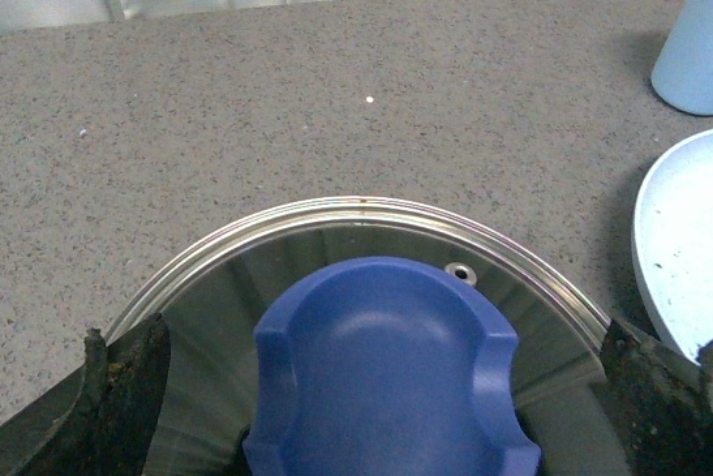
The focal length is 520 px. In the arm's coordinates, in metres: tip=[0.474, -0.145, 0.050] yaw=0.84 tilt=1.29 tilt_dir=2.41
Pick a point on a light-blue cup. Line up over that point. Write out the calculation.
Light-blue cup: pixel (701, 74)
Spot straight below the gripper: (382, 359)
Error right in the picture ≈ 0.225 m
Error up in the picture ≈ 0.250 m
Picture right, in the arm's axes = (cos(yaw), sin(yaw)) = (cos(0.84), sin(0.84)) = (0.667, 0.745)
Picture up, in the arm's axes = (-sin(yaw), cos(yaw)) = (-0.745, 0.667)
Move = error right * picture right + error up * picture up = 0.225 * (0.667, 0.745) + 0.250 * (-0.745, 0.667) = (-0.036, 0.334) m
Target = tip + move = (0.474, -0.145) + (-0.036, 0.334) = (0.438, 0.189) m
Length of the move = sqrt((-0.036)^2 + 0.334^2) = 0.336 m
Lined up before moving (within 0.02 m)? 0.336 >= 0.02, so no
